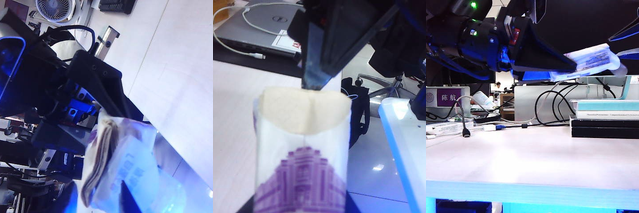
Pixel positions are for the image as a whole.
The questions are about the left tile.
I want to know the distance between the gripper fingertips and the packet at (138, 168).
23 mm
